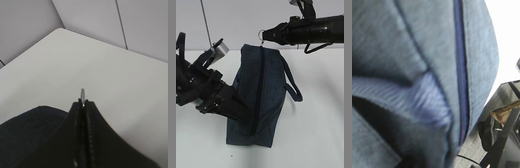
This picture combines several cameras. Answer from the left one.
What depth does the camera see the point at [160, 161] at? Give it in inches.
11
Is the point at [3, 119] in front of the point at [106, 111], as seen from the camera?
no
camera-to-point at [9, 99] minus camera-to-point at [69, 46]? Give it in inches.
-3
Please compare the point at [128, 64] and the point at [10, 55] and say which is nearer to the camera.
point at [128, 64]
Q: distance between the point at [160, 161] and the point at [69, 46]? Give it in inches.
19
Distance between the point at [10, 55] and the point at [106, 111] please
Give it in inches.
21
